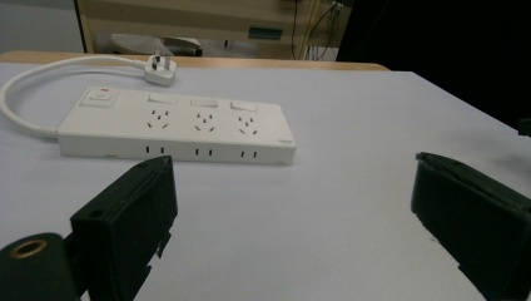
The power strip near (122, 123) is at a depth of 25 cm.
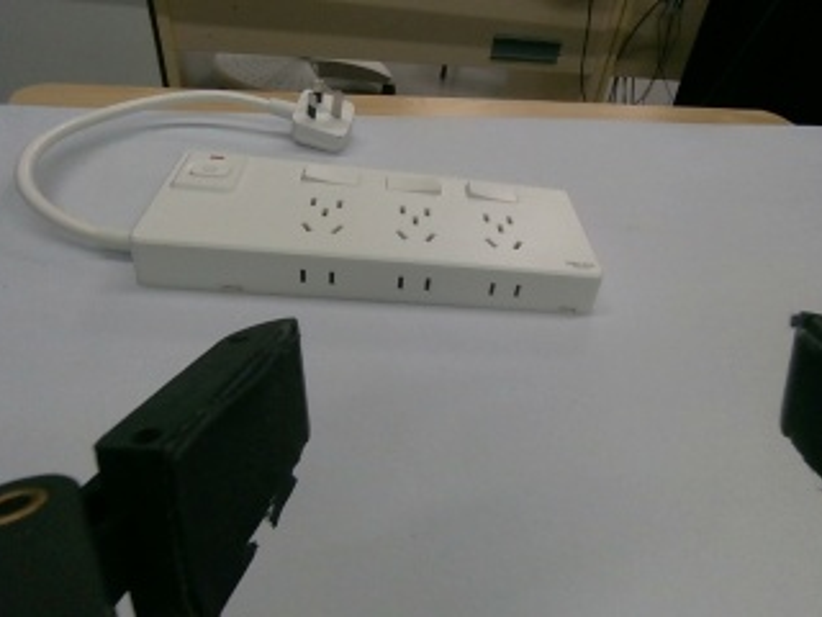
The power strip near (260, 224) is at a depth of 26 cm.
